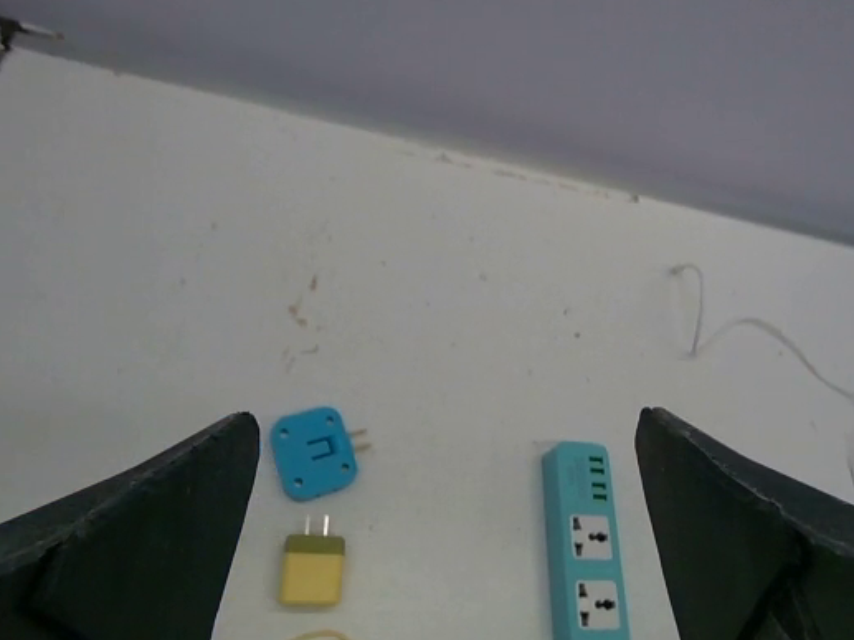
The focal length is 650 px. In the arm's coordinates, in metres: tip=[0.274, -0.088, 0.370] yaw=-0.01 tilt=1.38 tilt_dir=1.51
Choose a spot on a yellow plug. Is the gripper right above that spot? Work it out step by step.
Yellow plug: pixel (314, 558)
Spot straight below the gripper: (320, 600)
Offset right in the picture ≈ -0.007 m
Offset up in the picture ≈ 0.027 m
Picture right, in the arm's axes = (cos(yaw), sin(yaw)) = (cos(-0.01), sin(-0.01)) = (1.000, -0.010)
Picture up, in the arm's axes = (-sin(yaw), cos(yaw)) = (0.010, 1.000)
Move = offset right · picture right + offset up · picture up = -0.007 · (1.000, -0.010) + 0.027 · (0.010, 1.000) = (-0.007, 0.027) m
New position = tip + move = (0.274, -0.088) + (-0.007, 0.027) = (0.267, -0.061) m
Distance to move = √((-0.007)² + 0.027²) = 0.028 m
Lined up (within 0.02 m)? 0.028 ≥ 0.02, so no
